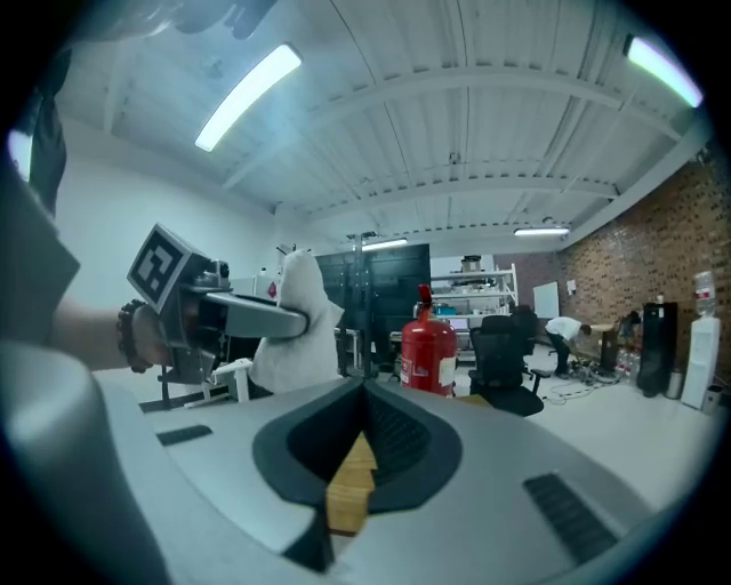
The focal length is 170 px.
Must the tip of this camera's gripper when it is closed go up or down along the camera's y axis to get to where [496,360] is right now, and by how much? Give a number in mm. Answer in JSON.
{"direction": "down", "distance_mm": 591}

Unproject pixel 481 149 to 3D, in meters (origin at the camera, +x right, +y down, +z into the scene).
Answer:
(1.337, -1.606, 1.395)

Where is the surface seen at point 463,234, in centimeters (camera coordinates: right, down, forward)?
(217.0, -121.0, 336.0)

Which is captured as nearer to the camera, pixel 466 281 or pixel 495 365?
pixel 495 365

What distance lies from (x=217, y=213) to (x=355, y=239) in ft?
6.347

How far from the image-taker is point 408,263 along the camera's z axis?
4.314ft

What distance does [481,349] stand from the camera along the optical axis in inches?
53.83

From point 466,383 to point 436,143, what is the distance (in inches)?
127.06

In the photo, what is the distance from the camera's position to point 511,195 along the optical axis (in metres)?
2.058

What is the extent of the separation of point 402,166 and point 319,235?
2.188 metres

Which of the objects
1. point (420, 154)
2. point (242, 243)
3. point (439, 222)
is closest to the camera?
point (420, 154)

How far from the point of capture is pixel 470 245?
3.508 metres

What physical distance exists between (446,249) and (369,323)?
3.320m

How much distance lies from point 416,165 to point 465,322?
2717 mm

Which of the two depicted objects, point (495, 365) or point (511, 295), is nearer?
point (495, 365)

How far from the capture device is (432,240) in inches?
143.39

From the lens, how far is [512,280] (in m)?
2.861

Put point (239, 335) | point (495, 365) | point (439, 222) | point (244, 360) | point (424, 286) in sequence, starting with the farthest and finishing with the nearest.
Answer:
point (439, 222), point (495, 365), point (244, 360), point (424, 286), point (239, 335)

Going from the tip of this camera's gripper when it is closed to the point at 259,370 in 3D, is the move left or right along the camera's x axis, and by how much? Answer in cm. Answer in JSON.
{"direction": "left", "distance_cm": 9.4}

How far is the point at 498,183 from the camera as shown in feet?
5.761

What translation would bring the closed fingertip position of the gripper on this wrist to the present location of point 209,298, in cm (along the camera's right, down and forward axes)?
(-12.7, -4.5, 1.4)

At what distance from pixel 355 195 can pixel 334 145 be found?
3.232 feet

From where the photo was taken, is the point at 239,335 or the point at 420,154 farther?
the point at 420,154

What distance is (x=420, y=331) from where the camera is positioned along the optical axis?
34.8 centimetres

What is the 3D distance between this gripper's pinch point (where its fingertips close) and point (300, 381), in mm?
71

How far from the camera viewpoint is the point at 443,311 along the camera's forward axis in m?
3.281

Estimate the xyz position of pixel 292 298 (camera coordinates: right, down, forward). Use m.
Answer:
(-0.069, 0.008, 0.160)
